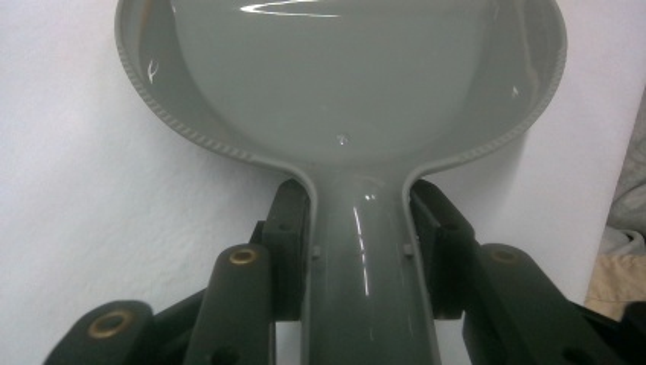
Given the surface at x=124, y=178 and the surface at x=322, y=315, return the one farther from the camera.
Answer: the surface at x=124, y=178
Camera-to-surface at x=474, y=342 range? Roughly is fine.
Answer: approx. 3 inches
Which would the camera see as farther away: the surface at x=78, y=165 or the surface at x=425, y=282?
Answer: the surface at x=78, y=165
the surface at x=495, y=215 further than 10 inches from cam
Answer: no
